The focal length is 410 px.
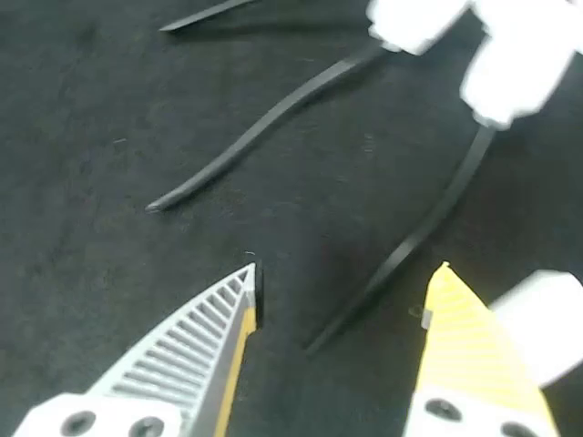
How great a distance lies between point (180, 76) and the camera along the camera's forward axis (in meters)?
0.18

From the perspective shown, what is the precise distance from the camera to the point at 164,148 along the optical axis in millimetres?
180

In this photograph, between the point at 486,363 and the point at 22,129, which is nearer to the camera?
the point at 486,363

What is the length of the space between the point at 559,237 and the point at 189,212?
168mm

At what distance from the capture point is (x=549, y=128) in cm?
19.5

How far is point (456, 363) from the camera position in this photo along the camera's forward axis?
0.09 metres

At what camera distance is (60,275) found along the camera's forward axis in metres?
0.17

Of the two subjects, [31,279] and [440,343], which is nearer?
[440,343]

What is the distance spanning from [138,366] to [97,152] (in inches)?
4.69

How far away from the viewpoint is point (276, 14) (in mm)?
189

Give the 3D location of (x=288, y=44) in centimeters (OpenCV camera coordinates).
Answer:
(0.3, -7.7, 18.8)

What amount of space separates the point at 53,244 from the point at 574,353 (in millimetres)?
221

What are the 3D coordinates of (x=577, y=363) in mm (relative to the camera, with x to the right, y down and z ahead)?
(134, 68, 187)

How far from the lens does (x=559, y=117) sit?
7.69 inches

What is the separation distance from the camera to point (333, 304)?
0.18 metres

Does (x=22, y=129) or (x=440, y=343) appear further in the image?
(x=22, y=129)

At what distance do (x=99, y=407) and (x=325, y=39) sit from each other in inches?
6.72

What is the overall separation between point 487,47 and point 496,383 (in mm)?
161

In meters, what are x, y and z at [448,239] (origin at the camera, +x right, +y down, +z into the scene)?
(0.075, 0.012, 0.186)

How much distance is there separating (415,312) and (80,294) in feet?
0.47

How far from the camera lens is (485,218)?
0.19m
